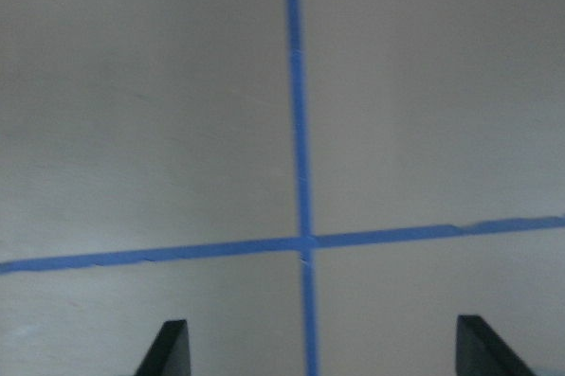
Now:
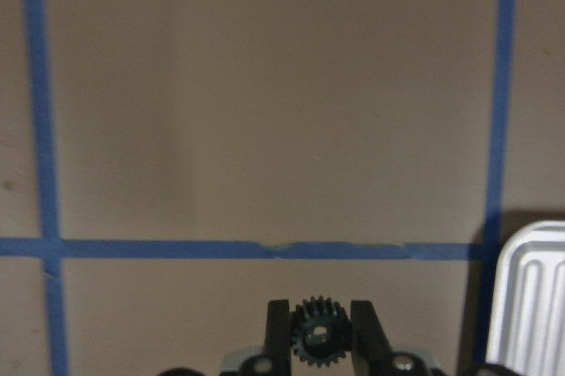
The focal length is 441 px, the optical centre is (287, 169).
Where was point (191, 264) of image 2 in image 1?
[405, 245]
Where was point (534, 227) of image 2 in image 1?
out of view
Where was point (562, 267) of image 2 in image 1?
out of view
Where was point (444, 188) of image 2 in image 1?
out of view
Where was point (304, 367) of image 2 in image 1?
on the gripper
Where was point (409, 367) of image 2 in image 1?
on the gripper
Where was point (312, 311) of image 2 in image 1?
on the gripper
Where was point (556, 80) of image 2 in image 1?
out of view
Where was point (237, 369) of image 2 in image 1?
on the gripper
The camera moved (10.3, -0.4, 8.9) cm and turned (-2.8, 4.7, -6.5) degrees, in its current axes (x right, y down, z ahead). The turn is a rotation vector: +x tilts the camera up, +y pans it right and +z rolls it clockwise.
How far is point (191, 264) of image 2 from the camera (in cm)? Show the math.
Match in image 1: (405, 245)
Lens distortion: small
With the camera's turn undone = (405, 245) rotated by (2.8, -4.7, 6.5) degrees = (358, 232)
Disparity in x = 358 - 191 = 167 px
Pixels from centre = 358 - 287 = 71 px
Depth = (focal length × move right - pixels from centre × move ahead) / disparity = (441 × 10.3 - 71 × 8.9) / 167 = (4542.3 - 631.9) / 167 = 3910.4 / 167 = 23.4 cm
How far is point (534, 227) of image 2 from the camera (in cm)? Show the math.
Match in image 1: out of view, so can't triangulate
Estimated depth ≈ 24.3 cm
